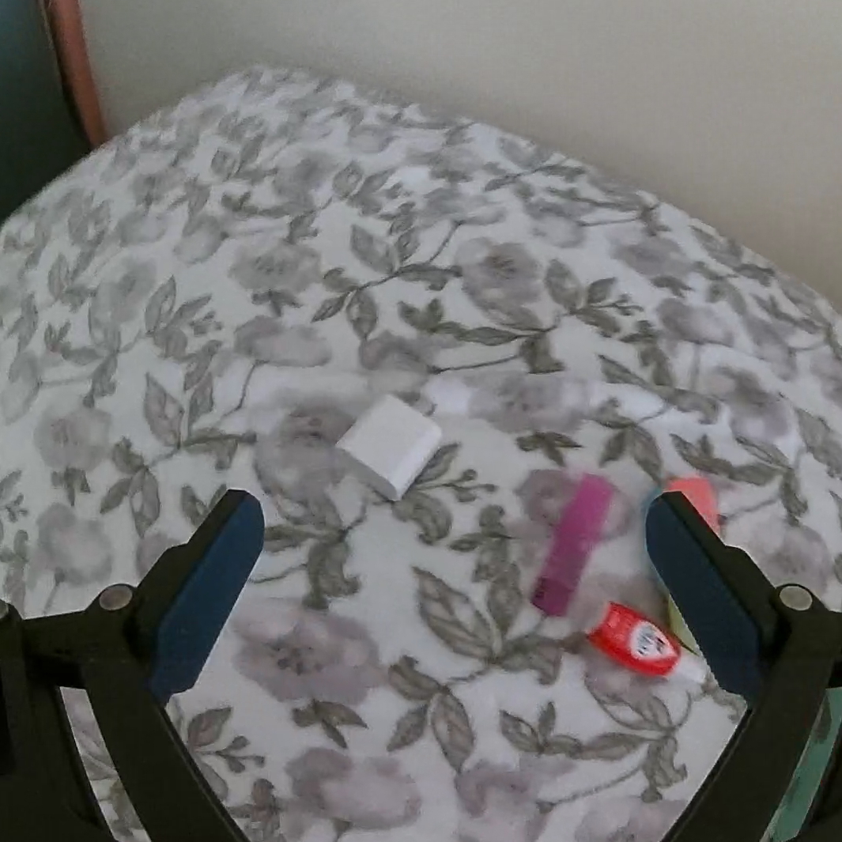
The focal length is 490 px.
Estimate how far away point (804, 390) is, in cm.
31.3
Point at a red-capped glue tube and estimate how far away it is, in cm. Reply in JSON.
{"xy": [636, 640], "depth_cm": 19.8}
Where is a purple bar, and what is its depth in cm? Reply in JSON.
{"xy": [571, 555], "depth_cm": 23.3}
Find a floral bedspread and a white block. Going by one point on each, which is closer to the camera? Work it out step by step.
Floral bedspread: pixel (375, 292), depth ~ 33.4 cm
White block: pixel (389, 444), depth ~ 24.3 cm
Depths: 24.3 < 33.4
Closer to the camera: white block
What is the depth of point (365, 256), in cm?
35.4
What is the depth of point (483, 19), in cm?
41.6
